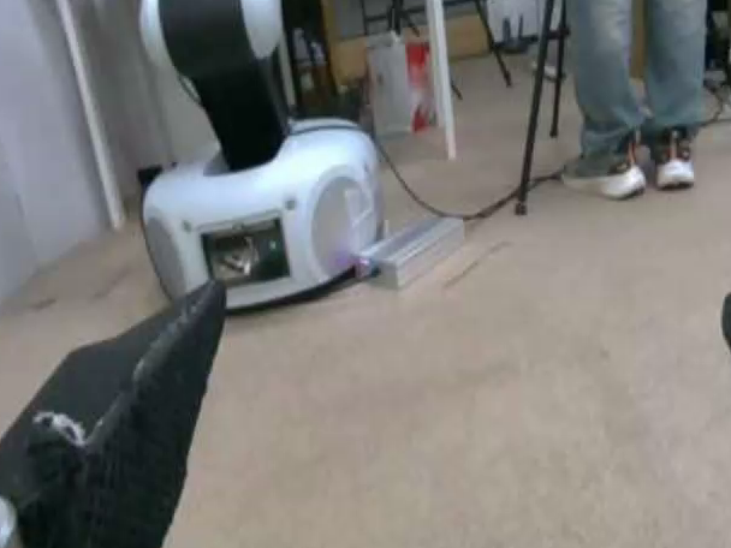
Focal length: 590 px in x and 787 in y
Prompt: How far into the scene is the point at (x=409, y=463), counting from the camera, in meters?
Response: Maybe 0.75 m.

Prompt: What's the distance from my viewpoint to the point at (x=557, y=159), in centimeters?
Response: Approximately 164 cm.

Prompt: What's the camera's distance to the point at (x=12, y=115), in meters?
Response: Its depth is about 1.69 m.

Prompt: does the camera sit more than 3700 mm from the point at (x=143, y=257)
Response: no

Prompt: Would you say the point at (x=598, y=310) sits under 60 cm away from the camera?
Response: no

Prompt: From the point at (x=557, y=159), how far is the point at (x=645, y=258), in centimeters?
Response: The distance is about 60 cm.

